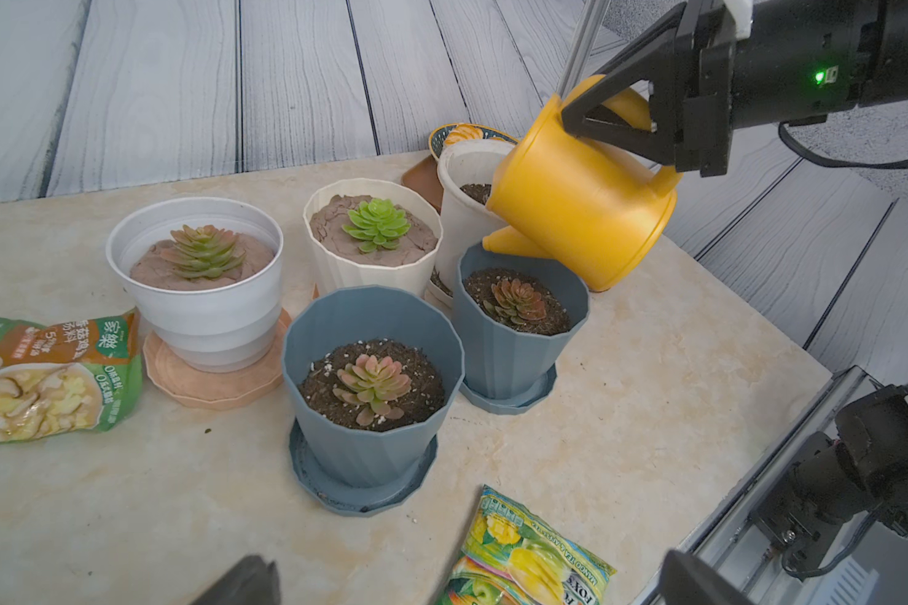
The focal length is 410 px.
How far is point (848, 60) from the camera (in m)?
0.195
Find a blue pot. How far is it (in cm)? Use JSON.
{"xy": [516, 356], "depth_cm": 38.6}
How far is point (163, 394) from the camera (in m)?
0.383
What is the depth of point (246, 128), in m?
0.601
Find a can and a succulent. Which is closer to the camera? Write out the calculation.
Can: pixel (581, 211), depth ≈ 29.6 cm
Succulent: pixel (516, 300), depth ≈ 41.7 cm
Depths: 29.6 < 41.7
Answer: can
